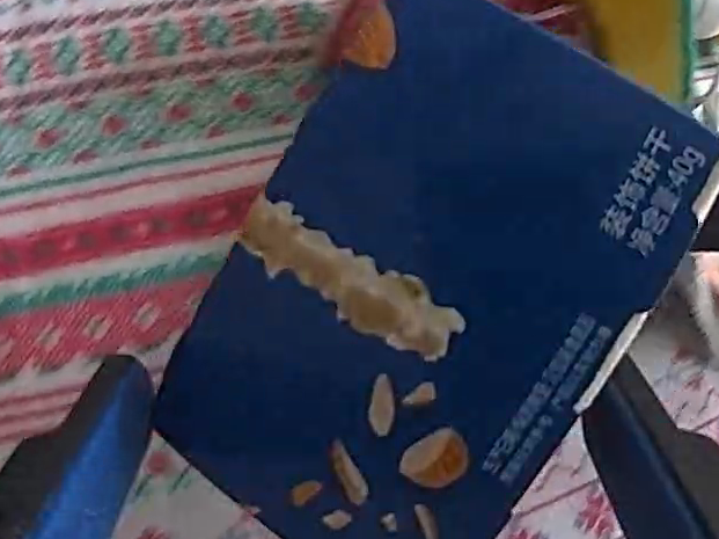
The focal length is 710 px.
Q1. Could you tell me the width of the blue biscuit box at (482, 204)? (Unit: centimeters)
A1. roughly 5.6 centimeters

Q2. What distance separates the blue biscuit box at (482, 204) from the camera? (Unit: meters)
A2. roughly 0.095 meters

